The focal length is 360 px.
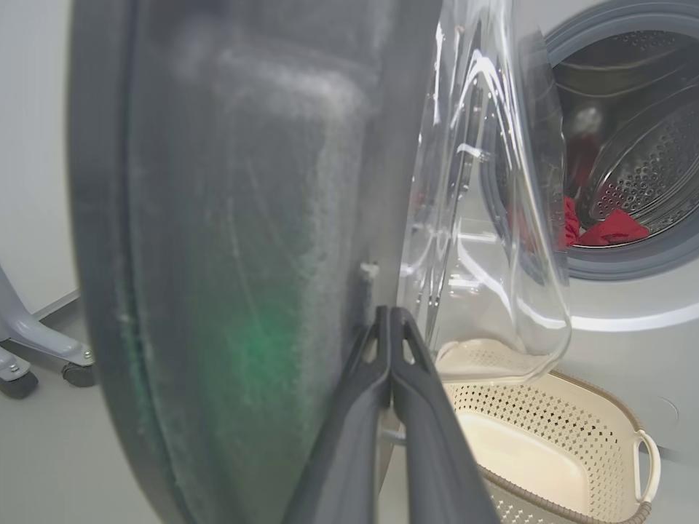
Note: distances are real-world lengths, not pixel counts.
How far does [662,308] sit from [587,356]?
12.4cm

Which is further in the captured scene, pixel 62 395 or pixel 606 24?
pixel 62 395

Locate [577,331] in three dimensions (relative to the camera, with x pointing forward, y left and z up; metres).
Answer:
(0.487, -0.337, -0.103)

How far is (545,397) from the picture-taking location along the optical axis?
536 millimetres

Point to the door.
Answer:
[231,219]

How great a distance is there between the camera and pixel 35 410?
50.3 centimetres

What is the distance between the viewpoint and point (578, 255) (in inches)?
18.00

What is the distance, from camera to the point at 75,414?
19.91 inches

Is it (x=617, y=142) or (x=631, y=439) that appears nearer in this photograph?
(x=631, y=439)

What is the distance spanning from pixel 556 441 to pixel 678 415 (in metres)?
0.191

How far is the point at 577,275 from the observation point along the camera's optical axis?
46.7 cm

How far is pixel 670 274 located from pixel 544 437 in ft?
1.058

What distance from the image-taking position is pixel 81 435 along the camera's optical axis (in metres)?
0.485

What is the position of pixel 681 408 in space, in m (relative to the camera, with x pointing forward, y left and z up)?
(0.475, -0.511, -0.226)

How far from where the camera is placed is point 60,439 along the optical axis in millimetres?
477

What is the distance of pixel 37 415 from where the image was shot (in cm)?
49.8

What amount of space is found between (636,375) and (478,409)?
25.1cm
